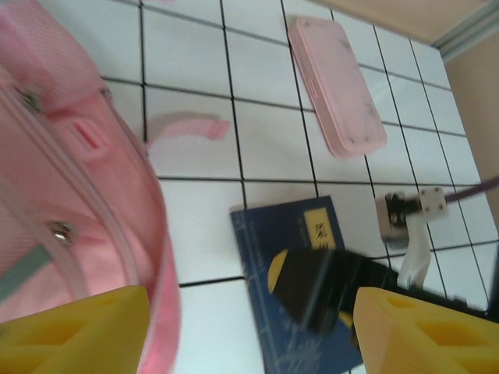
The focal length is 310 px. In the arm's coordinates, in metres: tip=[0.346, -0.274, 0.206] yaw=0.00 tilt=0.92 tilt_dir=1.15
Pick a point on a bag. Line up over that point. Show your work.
Bag: pixel (83, 233)
Spot straight below the gripper: (159, 301)
Offset right in the image ~ -0.050 m
Offset up in the image ~ 0.038 m
Image right, in the arm's axes = (cos(yaw), sin(yaw)) = (cos(0.00), sin(0.00)) = (1.000, 0.000)
Image up, in the arm's axes = (-sin(yaw), cos(yaw)) = (0.000, 1.000)
Move = offset right * image right + offset up * image up = -0.050 * (1.000, 0.000) + 0.038 * (0.000, 1.000) = (-0.050, 0.038) m
Goal = tip + move = (0.346, -0.274) + (-0.050, 0.038) = (0.296, -0.236) m
Distance to move = sqrt((-0.050)**2 + 0.038**2) = 0.063 m
Lined up already (within 0.02 m)? 0.063 >= 0.02, so no
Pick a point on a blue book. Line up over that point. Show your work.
Blue book: pixel (306, 224)
Spot straight below the gripper: (159, 301)
Offset right in the image ~ 0.170 m
Offset up in the image ~ 0.084 m
Image right, in the arm's axes = (cos(yaw), sin(yaw)) = (cos(0.00), sin(0.00)) = (1.000, 0.000)
Image up, in the arm's axes = (-sin(yaw), cos(yaw)) = (0.000, 1.000)
Move = offset right * image right + offset up * image up = 0.170 * (1.000, 0.000) + 0.084 * (0.000, 1.000) = (0.170, 0.084) m
Goal = tip + move = (0.346, -0.274) + (0.170, 0.084) = (0.516, -0.190) m
Distance to move = sqrt(0.170**2 + 0.084**2) = 0.190 m
Lined up already (within 0.02 m)? 0.190 >= 0.02, so no
